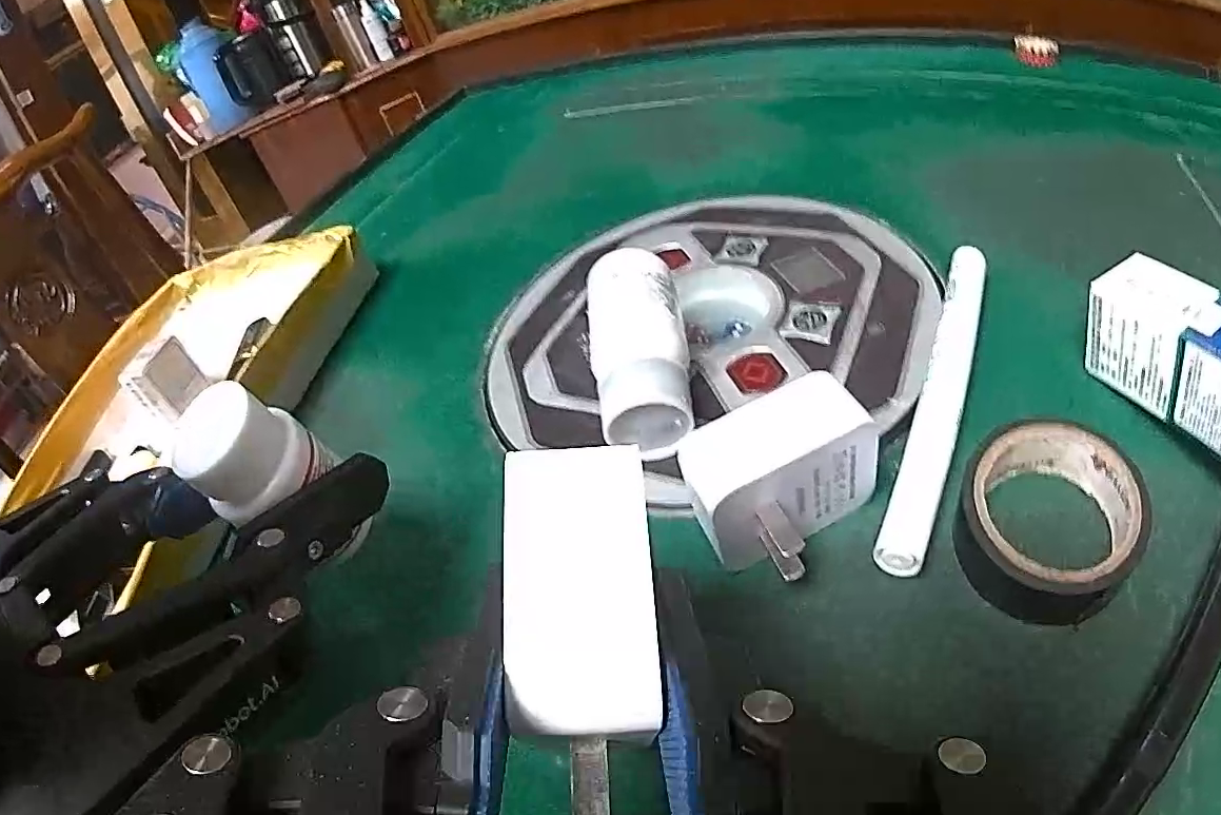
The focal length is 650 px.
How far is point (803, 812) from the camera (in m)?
0.059
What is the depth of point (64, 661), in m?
0.095
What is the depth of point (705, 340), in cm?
24.6
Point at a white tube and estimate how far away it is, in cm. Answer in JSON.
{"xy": [936, 414], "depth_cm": 17.3}
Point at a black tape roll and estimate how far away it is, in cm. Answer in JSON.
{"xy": [1057, 521], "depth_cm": 14.8}
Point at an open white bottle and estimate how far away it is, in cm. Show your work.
Position in the image: (635, 351)
Edges: (590, 360), (687, 343)
Span in the image = sqrt((687 - 590)^2 + (360 - 343)^2) = 98 px
Real span ≈ 3.3 cm
Depth = focal length * real span / span in the image = 650 * 3.3 / 98 = 21.9 cm
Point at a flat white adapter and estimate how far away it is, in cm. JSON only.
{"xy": [577, 582], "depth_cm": 10.5}
